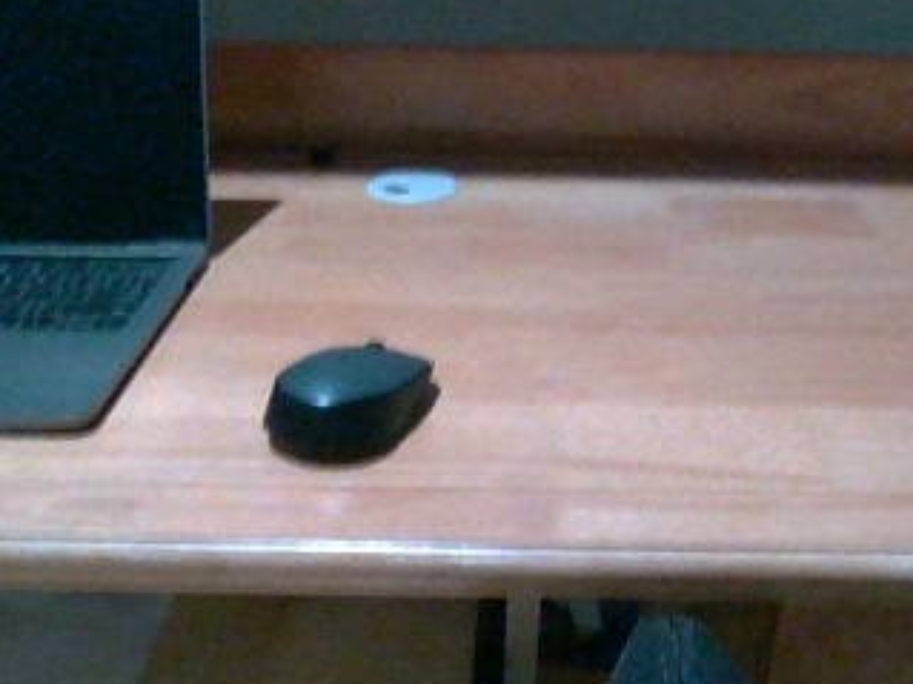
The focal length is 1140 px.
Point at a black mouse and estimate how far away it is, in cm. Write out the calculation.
Location: (347, 404)
Edge pixels: (263, 417), (436, 391)
Size in the image = sqrt((436 - 263)^2 + (417 - 391)^2) = 175 px
Real size: about 7.8 cm
Distance = focal length * real size / size in the image = 1140 * 7.8 / 175 = 50.8 cm
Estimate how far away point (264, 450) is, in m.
0.493
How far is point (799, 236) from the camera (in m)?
0.716
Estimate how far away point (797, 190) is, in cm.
78.8
